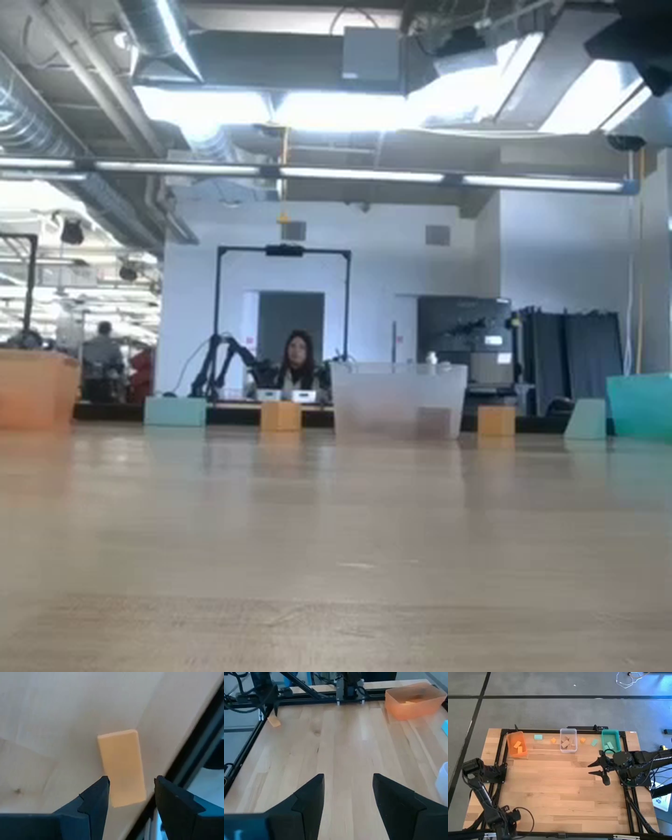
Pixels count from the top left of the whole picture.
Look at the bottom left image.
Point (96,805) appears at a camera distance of 66 millimeters.
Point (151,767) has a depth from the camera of 151 millimeters.
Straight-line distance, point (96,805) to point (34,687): 99 millimeters.
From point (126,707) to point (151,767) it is 63 millimeters.
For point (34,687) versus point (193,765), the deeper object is point (193,765).
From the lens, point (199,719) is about 142 millimeters away.
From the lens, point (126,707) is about 127 millimeters away.
